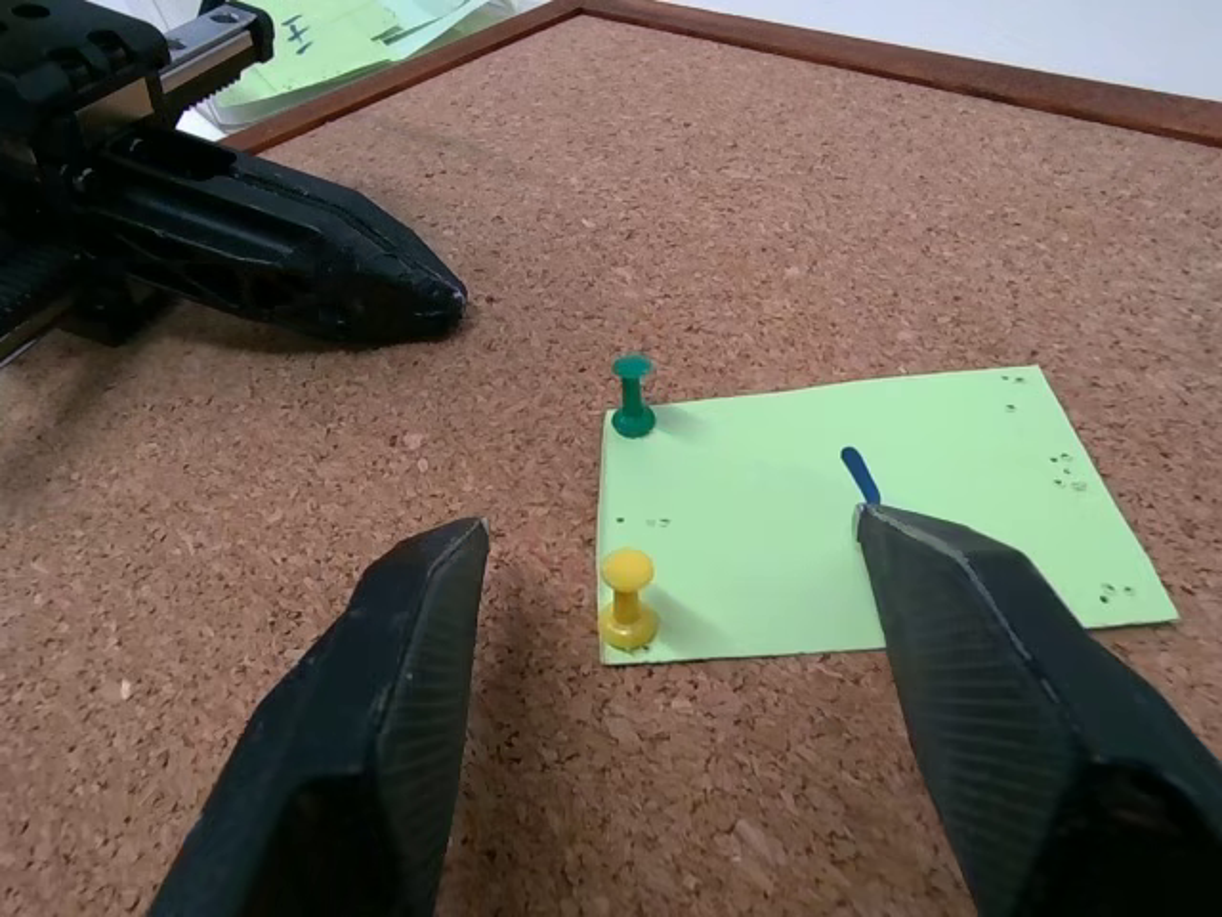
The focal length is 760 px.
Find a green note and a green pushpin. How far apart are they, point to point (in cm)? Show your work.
Green note: pixel (774, 516), depth ≈ 11.5 cm
Green pushpin: pixel (631, 394), depth ≈ 12.7 cm
Offset in the image plane ≈ 2.9 cm
Depth offset = 12.7 - 11.5 = 1.2 cm
Total distance = sqrt(offset in the image plane^2 + depth offset^2) = sqrt(2.9^2 + 1.2^2) = 3.1 cm
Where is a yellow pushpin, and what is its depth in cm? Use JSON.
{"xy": [631, 598], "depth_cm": 10.0}
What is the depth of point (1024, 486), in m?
0.11
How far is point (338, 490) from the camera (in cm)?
13.1
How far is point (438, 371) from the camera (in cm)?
15.0
